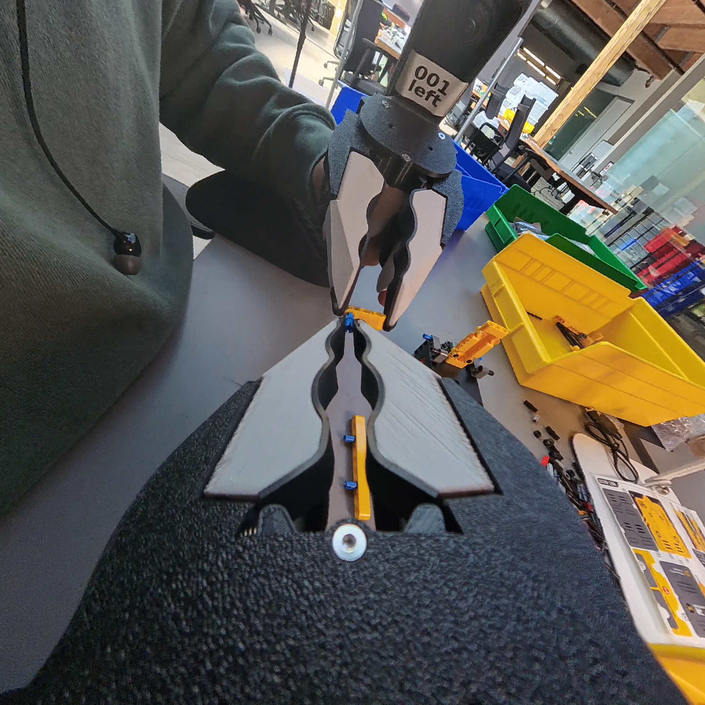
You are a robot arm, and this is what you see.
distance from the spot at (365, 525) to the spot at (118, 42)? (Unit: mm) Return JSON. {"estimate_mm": 288}
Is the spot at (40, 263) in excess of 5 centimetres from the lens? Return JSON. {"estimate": true}
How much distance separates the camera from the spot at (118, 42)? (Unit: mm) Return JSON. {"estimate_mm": 147}
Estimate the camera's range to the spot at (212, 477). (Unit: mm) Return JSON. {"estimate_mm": 66}
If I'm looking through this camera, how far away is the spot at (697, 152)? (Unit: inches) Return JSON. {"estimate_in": 151.0}
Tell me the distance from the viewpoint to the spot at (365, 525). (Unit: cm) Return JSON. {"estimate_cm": 17.8}
